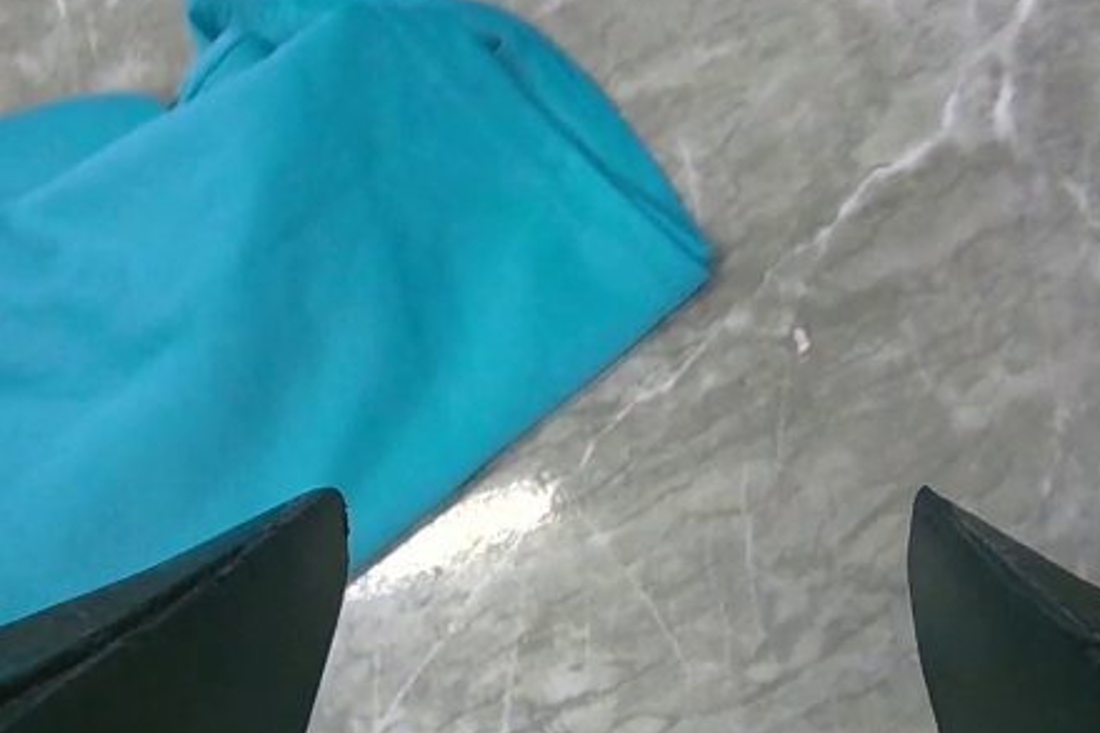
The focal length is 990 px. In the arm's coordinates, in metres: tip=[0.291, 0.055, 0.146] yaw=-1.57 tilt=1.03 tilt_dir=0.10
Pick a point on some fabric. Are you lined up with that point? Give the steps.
Fabric: at (133, 321)
Going straight down, the gripper lands at: (723, 530)
Gap right in the picture: about -0.163 m
Gap up in the picture: about 0.057 m
Picture right, in the arm's axes = (cos(yaw), sin(yaw)) = (cos(-1.57), sin(-1.57)) = (0.001, -1.000)
Picture up, in the arm's axes = (-sin(yaw), cos(yaw)) = (1.000, 0.001)
Move = gap right * picture right + gap up * picture up = -0.163 * (0.001, -1.000) + 0.057 * (1.000, 0.001) = (0.057, 0.163) m
Target = tip + move = (0.291, 0.055) + (0.057, 0.163) = (0.348, 0.218) m
Distance to move = sqrt(0.057^2 + 0.163^2) = 0.173 m
Lined up (within 0.02 m)? 0.173 >= 0.02, so no
